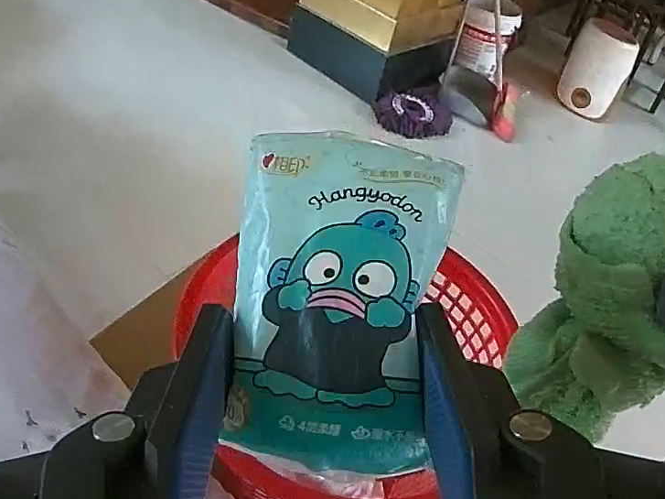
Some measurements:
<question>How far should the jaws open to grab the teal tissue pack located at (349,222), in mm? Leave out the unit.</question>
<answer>33</answer>
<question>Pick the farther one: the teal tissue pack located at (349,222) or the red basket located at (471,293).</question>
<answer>red basket</answer>
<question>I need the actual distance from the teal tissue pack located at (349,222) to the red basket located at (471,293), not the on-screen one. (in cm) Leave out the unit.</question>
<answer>28.4</answer>
